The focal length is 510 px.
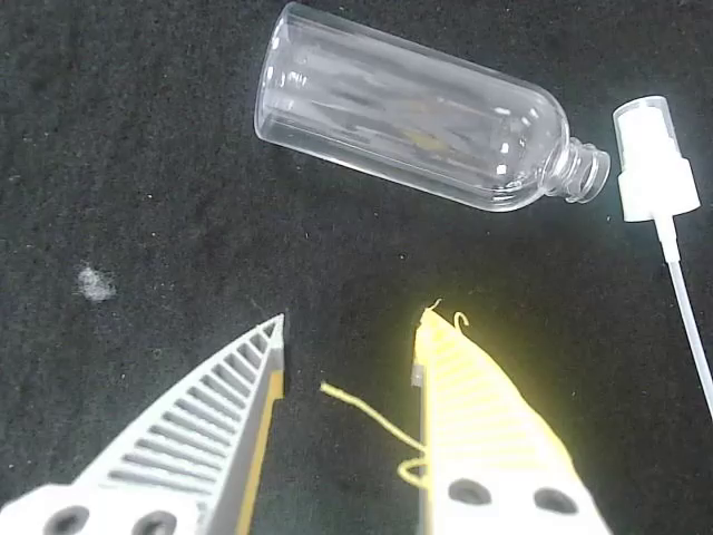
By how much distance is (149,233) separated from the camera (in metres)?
0.172

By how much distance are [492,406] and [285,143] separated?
0.367 ft

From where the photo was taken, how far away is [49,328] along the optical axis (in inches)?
6.51

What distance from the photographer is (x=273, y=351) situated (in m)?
0.115

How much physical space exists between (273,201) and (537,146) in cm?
8.9

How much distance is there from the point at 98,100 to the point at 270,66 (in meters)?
0.067

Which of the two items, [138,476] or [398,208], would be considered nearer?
[138,476]

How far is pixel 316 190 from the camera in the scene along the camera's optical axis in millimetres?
181

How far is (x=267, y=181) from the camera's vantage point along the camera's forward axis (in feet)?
0.587

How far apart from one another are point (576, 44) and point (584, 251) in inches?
3.23

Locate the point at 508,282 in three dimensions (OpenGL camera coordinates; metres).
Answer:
(0.061, -0.008, -0.186)

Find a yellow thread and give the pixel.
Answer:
[368, 407]

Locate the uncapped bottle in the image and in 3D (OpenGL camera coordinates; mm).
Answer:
[412, 112], at (21, 46, -156)

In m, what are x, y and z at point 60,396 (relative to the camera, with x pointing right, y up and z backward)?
(-0.091, -0.044, -0.164)

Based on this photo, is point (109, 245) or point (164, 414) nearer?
point (164, 414)

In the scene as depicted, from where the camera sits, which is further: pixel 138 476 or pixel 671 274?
pixel 671 274

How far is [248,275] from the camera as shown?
175mm

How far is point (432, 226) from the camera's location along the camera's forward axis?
0.606ft

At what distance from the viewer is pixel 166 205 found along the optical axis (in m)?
0.173
